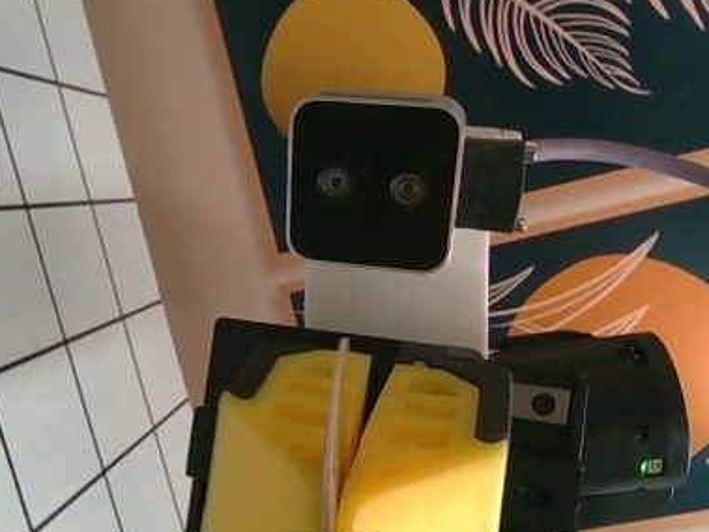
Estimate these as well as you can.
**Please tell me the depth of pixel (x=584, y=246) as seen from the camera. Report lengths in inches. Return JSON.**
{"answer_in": 28.8}

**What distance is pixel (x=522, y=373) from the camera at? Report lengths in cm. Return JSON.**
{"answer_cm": 20.7}

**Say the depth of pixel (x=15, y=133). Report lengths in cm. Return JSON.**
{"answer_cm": 52.2}

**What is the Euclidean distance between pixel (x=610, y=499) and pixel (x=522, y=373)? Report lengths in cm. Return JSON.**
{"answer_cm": 9.7}

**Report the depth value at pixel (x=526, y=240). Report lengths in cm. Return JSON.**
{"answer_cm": 73.6}

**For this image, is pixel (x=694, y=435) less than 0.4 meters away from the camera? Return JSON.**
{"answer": false}

